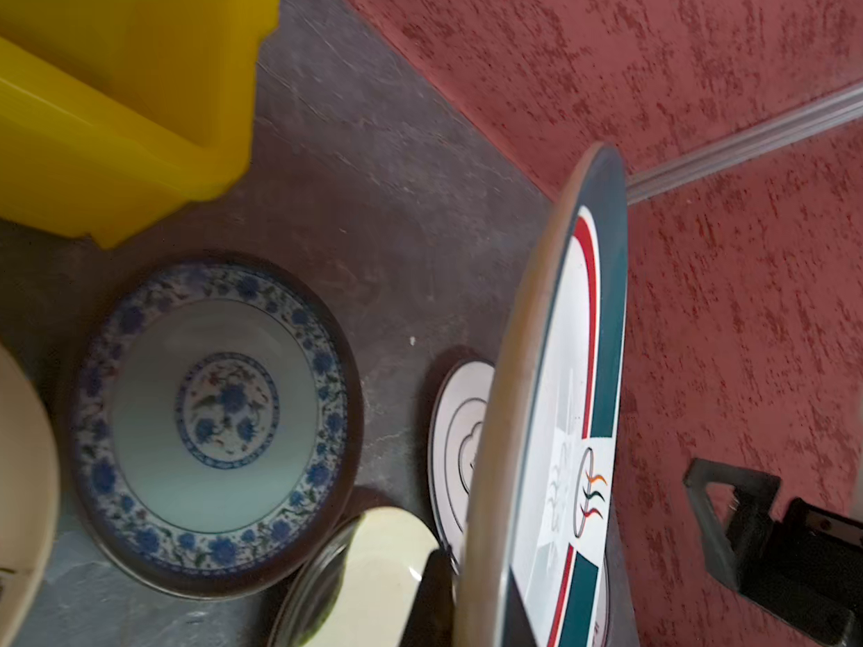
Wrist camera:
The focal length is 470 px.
Let's figure out how wide the plate at (212, 396) is.
(1) 9.4 in
(2) 15.4 in
(3) 5.7 in
(4) 25.4 in
3
